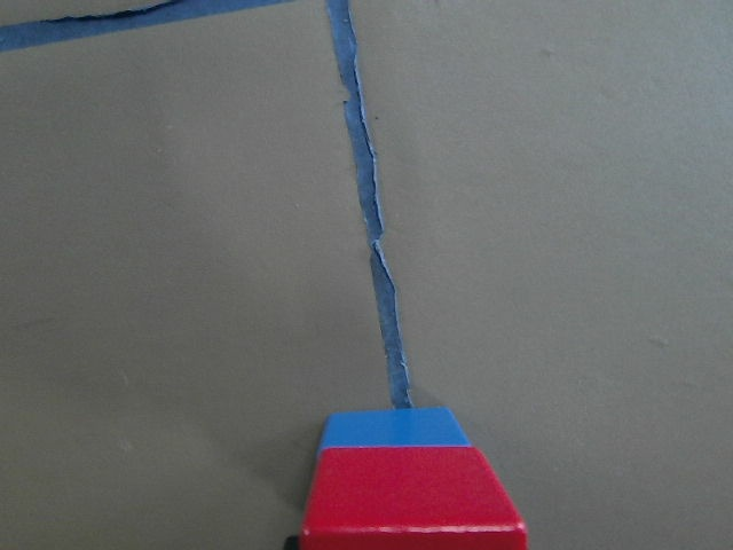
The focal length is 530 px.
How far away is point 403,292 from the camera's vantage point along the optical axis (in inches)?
8.53

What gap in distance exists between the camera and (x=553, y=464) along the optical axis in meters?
0.219

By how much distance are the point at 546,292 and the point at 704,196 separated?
2.99 inches

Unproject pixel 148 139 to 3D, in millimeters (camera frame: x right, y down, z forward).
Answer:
(-88, -56, 214)

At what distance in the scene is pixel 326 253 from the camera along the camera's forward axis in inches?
8.50

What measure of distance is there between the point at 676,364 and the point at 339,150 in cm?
16.4

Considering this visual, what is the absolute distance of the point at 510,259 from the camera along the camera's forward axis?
0.217 m

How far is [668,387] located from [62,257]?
0.253 meters

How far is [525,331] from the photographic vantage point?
0.714 feet

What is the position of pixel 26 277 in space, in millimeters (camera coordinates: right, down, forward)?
(-137, 0, 214)

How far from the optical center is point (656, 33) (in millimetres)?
216

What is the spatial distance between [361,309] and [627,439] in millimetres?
122

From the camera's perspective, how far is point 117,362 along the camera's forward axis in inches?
8.49

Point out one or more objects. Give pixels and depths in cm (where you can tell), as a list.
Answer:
- red block (409, 493): 13.7 cm
- blue block (393, 426)

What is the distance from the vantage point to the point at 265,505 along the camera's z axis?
0.217m
